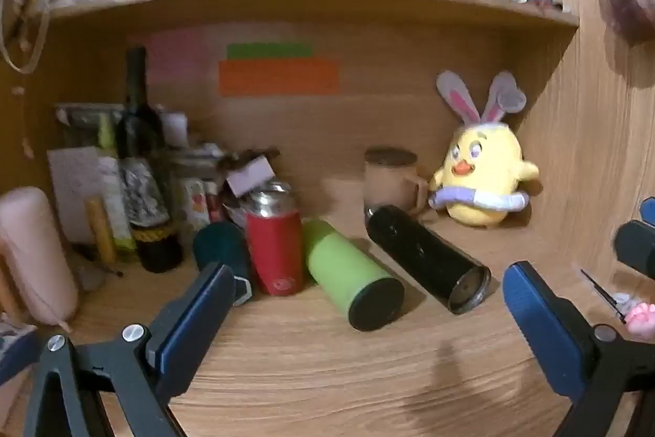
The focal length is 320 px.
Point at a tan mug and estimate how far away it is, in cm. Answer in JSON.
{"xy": [391, 180], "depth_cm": 51.4}
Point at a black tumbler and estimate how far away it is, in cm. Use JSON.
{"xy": [449, 274], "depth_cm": 32.2}
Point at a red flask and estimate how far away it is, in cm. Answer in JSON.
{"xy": [274, 227], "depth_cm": 32.3}
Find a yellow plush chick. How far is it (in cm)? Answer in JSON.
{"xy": [481, 170], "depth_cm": 49.4}
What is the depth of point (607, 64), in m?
0.333
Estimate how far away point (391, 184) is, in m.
0.516
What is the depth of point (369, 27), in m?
0.518
